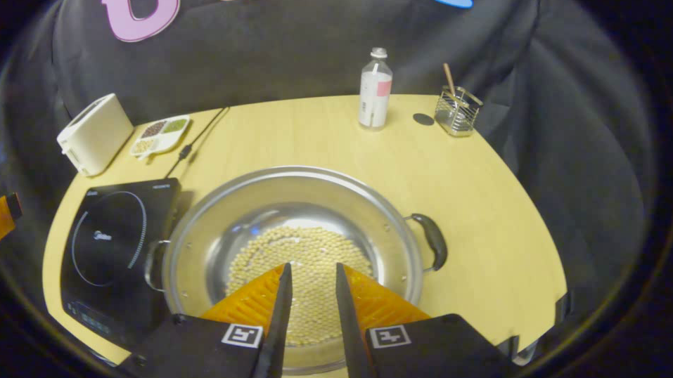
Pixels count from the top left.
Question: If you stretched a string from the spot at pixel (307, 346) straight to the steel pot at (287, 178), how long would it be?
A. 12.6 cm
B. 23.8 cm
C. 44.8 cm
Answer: B. 23.8 cm

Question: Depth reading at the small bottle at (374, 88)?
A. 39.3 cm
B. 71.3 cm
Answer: A. 39.3 cm

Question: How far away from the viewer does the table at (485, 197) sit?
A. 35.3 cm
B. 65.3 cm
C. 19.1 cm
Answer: A. 35.3 cm

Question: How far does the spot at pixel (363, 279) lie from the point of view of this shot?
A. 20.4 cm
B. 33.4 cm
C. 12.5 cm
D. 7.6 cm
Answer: C. 12.5 cm

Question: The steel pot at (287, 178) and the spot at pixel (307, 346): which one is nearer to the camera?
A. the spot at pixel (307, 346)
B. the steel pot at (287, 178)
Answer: A. the spot at pixel (307, 346)

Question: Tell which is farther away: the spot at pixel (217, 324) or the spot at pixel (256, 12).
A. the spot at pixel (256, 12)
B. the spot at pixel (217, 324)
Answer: A. the spot at pixel (256, 12)

